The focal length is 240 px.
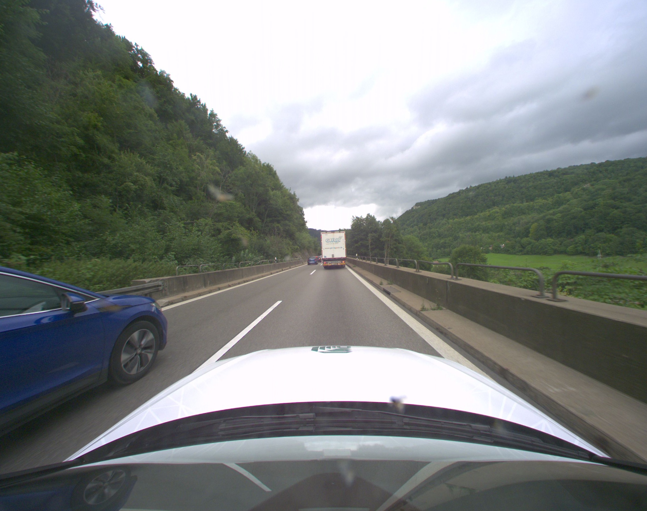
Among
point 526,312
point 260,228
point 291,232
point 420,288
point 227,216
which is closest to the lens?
point 526,312

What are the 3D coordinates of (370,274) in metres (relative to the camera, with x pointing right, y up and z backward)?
(2.75, -1.34, -15.68)

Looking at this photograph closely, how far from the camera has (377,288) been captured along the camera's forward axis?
10.5 meters

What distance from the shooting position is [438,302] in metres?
6.21

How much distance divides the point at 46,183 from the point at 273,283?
10.2 metres

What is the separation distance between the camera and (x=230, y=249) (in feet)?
112

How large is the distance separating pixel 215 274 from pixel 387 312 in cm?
1000

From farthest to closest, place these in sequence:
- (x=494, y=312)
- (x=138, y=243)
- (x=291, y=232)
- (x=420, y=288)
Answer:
(x=291, y=232)
(x=138, y=243)
(x=420, y=288)
(x=494, y=312)

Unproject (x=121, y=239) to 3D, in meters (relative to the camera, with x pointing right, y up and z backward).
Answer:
(-9.95, 0.70, -11.66)

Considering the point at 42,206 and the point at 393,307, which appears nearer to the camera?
the point at 393,307

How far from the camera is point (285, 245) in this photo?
174ft

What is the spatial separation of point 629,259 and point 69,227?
21703mm

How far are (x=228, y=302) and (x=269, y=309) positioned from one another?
2297 mm

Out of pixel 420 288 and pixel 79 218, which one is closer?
pixel 420 288

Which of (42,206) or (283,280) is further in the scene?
(283,280)

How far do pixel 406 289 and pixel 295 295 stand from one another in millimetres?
4232

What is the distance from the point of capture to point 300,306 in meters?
7.28

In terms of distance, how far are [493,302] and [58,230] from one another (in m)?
13.3

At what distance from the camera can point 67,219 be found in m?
8.97

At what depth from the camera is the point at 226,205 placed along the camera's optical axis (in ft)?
143

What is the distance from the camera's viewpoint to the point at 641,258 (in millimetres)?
9129

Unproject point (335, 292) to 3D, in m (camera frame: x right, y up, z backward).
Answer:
(0.30, -1.54, -9.72)

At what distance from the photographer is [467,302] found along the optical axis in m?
4.95
